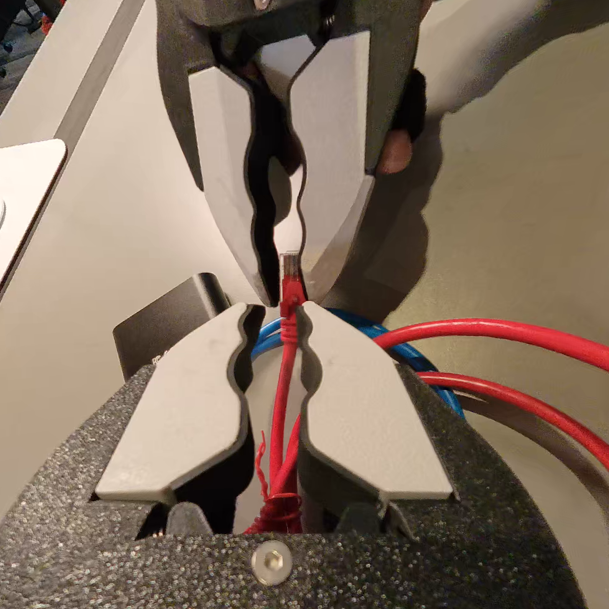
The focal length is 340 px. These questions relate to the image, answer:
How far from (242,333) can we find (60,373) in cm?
20.4

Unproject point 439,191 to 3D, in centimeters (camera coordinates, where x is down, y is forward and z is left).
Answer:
(-6.2, 20.4, -7.4)

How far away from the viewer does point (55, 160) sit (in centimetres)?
33.8

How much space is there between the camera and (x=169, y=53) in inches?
5.17

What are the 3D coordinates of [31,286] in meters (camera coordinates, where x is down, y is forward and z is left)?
(-0.015, 0.276, 0.240)

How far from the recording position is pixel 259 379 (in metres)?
0.185

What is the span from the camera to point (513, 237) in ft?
0.594

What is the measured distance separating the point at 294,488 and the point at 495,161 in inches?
7.95

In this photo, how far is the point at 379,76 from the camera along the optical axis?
0.380 feet

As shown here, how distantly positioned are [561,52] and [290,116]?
192mm

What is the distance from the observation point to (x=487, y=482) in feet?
0.214

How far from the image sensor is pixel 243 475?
7.2cm

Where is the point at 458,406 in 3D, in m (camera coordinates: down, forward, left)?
(0.045, 0.149, -0.066)

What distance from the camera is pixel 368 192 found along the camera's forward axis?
5.00 inches

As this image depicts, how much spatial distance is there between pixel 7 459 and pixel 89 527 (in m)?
0.242

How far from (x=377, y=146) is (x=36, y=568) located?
136mm

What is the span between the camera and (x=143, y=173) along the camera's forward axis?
0.292 metres

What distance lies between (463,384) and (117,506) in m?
0.134
